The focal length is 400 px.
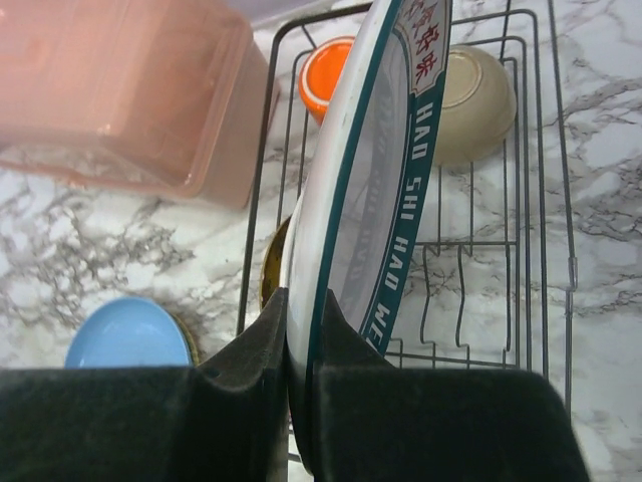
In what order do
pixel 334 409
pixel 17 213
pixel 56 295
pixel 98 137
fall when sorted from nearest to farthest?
pixel 334 409 → pixel 98 137 → pixel 56 295 → pixel 17 213

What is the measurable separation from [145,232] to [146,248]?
25 mm

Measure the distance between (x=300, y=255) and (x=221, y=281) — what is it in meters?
0.425

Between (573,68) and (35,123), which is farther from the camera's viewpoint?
(573,68)

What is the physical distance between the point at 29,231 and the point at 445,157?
2.290 ft

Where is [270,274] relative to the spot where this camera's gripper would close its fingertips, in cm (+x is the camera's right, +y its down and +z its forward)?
(-3.8, 0.6, 17.9)

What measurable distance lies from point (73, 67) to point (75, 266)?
0.360m

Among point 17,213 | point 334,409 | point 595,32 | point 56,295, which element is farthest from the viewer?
point 17,213

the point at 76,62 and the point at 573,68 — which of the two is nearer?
the point at 76,62

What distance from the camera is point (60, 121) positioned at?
1.144 ft

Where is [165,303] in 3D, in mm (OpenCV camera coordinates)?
(-214, 81, 528)

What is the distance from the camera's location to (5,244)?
0.694m

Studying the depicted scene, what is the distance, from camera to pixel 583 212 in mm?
362

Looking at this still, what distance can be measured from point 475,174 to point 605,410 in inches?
9.43

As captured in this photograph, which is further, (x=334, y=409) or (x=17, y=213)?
(x=17, y=213)

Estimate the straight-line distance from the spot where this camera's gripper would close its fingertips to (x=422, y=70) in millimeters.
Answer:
110

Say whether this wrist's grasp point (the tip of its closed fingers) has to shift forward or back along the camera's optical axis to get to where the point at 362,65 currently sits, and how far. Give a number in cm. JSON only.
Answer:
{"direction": "back", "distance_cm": 5.4}

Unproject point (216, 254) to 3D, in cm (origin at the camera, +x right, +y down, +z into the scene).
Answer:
(-14.0, 1.5, 51.2)

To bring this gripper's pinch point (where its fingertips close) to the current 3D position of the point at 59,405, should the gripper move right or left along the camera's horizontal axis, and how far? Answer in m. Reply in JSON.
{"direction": "left", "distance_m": 0.016}

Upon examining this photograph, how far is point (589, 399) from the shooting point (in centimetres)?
33.2

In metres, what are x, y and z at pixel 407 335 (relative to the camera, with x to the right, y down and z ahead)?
(0.085, 0.094, 0.400)

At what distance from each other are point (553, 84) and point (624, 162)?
10.4 centimetres

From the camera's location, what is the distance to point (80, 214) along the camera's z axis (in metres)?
0.632

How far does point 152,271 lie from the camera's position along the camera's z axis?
21.57 inches

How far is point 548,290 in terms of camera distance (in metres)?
0.360

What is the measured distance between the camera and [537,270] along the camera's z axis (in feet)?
1.205

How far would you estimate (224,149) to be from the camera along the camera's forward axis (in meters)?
0.425
